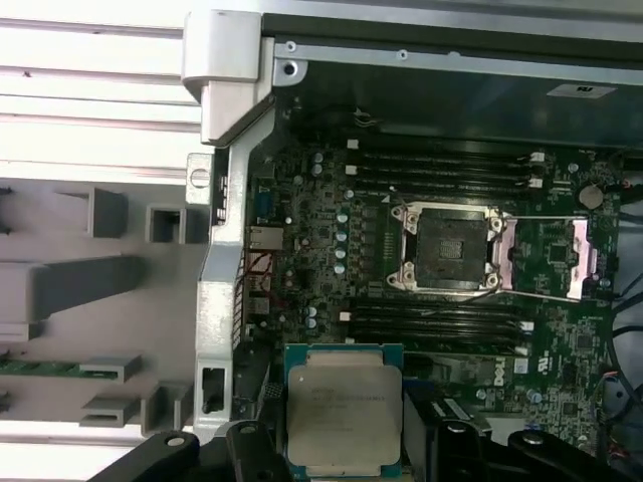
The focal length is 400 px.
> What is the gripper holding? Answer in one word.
CPU
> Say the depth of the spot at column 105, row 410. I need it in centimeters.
31.9 cm
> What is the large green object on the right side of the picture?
It is a computer motherboard.
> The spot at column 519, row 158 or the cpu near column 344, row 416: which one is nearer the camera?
The cpu near column 344, row 416
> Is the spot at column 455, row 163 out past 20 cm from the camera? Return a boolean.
True
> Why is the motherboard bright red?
It isn't red; it's green.
